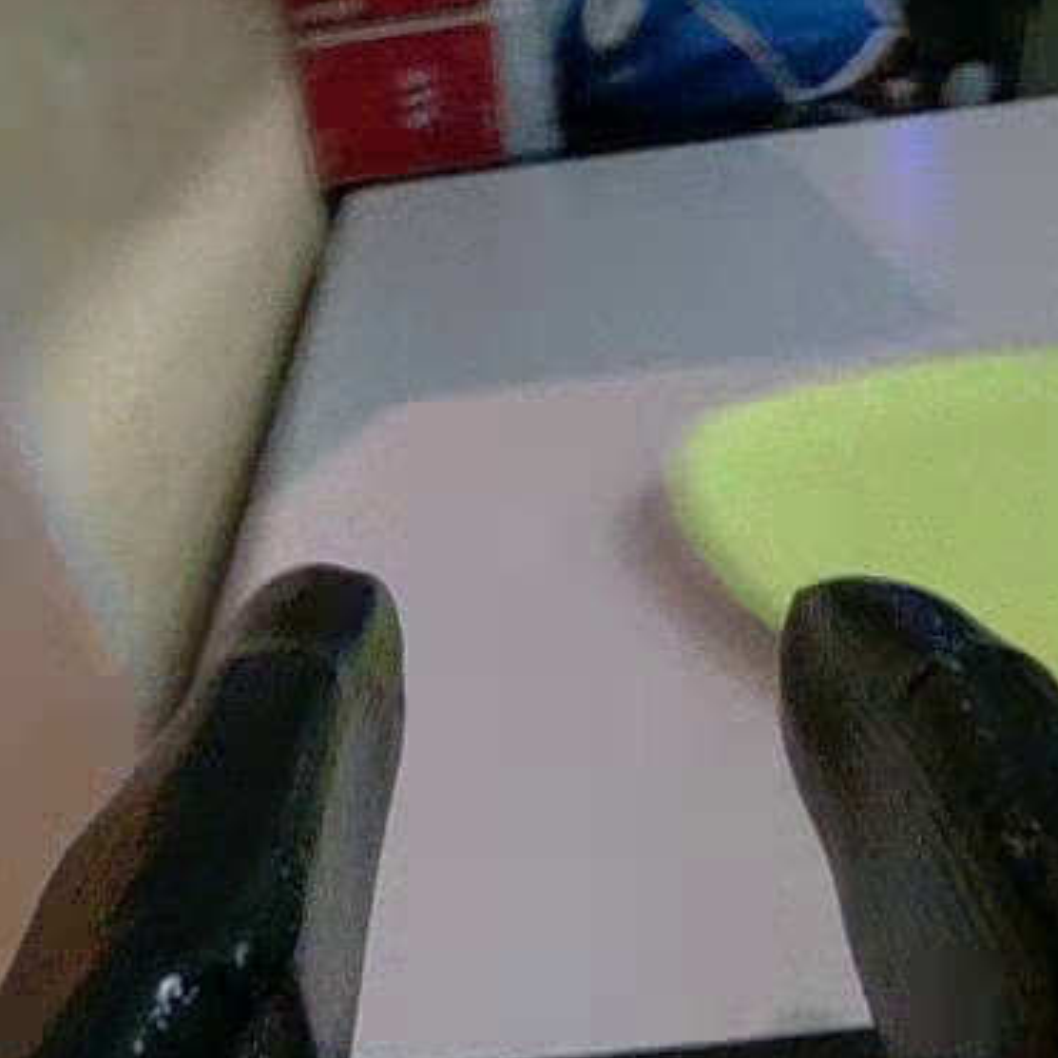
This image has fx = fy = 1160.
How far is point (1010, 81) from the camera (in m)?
1.02
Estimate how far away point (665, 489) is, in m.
0.39
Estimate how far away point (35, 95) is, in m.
0.36
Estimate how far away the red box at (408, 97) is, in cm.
82.2
